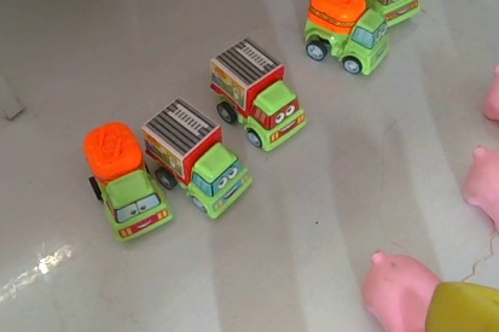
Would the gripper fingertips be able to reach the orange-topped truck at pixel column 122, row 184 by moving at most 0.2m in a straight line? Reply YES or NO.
YES

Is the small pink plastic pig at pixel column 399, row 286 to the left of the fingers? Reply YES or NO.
NO

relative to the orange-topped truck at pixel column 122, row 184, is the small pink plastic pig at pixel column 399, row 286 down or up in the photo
down

